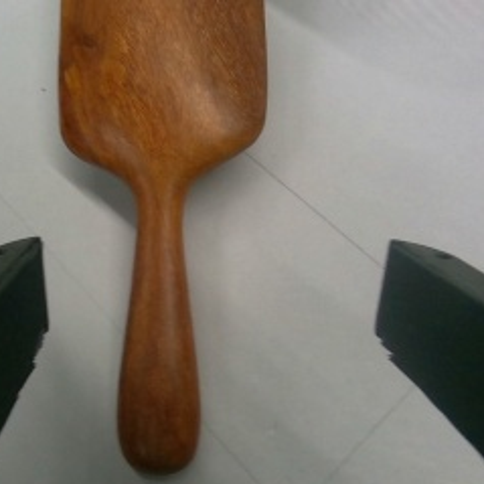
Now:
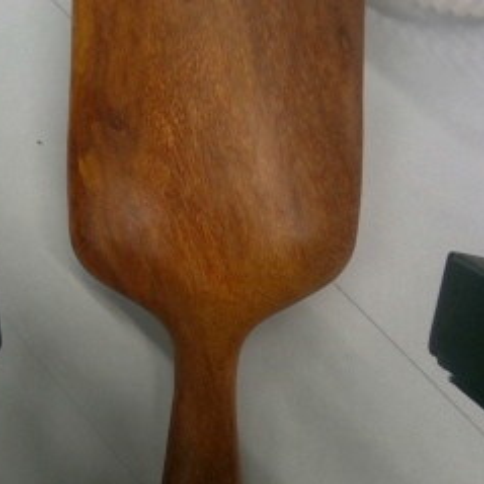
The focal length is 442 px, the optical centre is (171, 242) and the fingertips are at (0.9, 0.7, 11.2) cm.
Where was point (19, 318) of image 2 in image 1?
[26, 213]
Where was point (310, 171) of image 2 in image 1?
[224, 62]
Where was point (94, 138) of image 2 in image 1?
[74, 56]
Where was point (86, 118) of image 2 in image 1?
[69, 44]
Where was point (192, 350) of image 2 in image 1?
[145, 195]
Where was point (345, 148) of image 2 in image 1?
[250, 48]
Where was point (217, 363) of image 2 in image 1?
[164, 204]
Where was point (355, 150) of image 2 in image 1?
[259, 50]
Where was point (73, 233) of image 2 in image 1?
[62, 125]
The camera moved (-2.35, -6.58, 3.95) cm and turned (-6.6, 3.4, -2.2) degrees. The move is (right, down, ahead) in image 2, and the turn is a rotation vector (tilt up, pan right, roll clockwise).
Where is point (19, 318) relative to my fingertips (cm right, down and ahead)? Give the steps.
In image 1: (26, 213)
Lens distortion: small
With the camera's turn undone = (26, 213) rotated by (6.6, -3.4, 2.2) degrees = (-4, 154)
Parallax in y = 154 − 318 = -164 px
Pixels from centre = 154 − 242 = -88 px
Depth = (focal length × move down − pixels from centre × move ahead) / parallax = (442 × (-6.58) − (-88) × 3.95) / (-164) = (-2908.36 − (-347.6)) / (-164) = -2560.76 / (-164) = 15.6 cm
Right of the camera = (x − centre x) × depth / focal length = (19 − 171) × 15.6 / 442 = -5.4 cm
Down from the camera = (y − centre y) × depth / focal length = (318 − 242) × 15.6 / 442 = 2.7 cm
Offset = (right, down, depth) − fingertips = (-5.4, 2.7, 15.6) − (0.9, 0.7, 11.2) = (-6.3, 2.0, 4.4) cm
Between the fingers? no
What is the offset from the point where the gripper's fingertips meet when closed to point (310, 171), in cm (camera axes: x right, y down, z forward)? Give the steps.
In image 1: (224, 62)
Lens distortion: small
With the camera's turn undone = (224, 62) rotated by (6.6, -3.4, 2.2) degrees = (208, 3)
Parallax in y = 3 − 171 = -168 px
Pixels from centre = 3 − 242 = -239 px
Depth = (focal length × move down − pixels from centre × move ahead) / parallax = (442 × (-6.58) − (-239) × 3.95) / (-168) = (-2908.36 − (-944.05)) / (-168) = -1964.31 / (-168) = 11.7 cm
Right of the camera = (x − centre x) × depth / focal length = (310 − 171) × 11.7 / 442 = 3.7 cm
Down from the camera = (y − centre y) × depth / focal length = (171 − 242) × 11.7 / 442 = -1.9 cm
Offset = (right, down, depth) − fingertips = (3.7, -1.9, 11.7) − (0.9, 0.7, 11.2) = (2.8, -2.6, 0.5) cm
Between the fingers? no
